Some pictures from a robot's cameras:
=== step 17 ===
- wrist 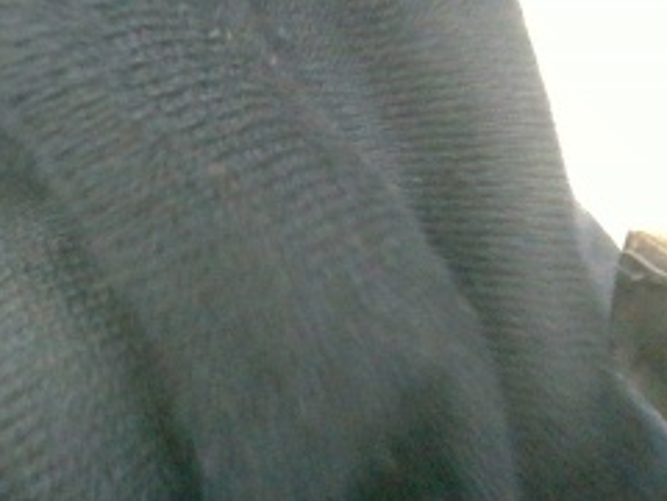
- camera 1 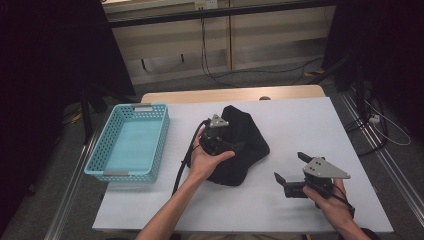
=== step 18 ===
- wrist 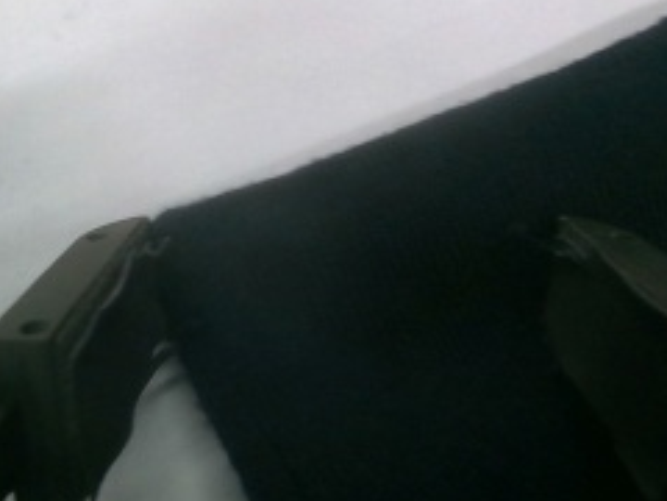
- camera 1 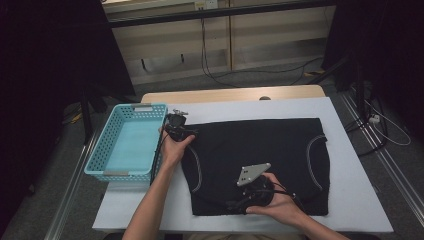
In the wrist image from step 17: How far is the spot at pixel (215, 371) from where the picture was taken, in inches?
Roughly 3.2 inches.

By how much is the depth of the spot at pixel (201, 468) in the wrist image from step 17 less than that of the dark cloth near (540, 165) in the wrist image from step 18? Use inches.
1.0 inches.

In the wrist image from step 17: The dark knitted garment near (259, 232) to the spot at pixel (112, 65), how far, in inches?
Roughly 1.1 inches.

